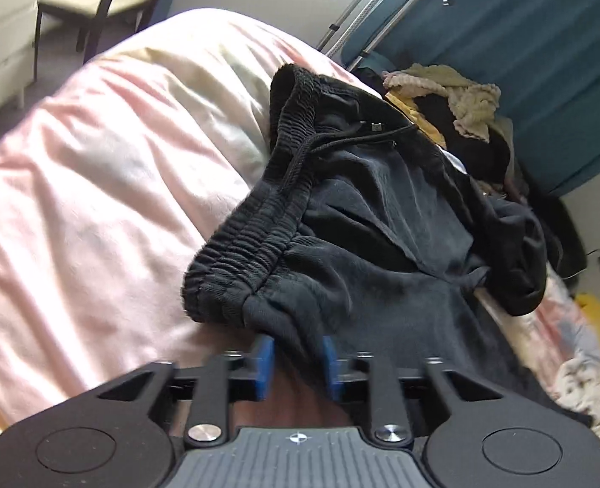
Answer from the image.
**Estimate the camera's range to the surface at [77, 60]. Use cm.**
105.2

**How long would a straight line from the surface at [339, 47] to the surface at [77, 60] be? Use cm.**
123.8

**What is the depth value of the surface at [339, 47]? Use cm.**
123.7

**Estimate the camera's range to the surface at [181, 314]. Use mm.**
205

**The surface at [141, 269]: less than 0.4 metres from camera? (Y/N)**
Y

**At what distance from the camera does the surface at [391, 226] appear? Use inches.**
14.5

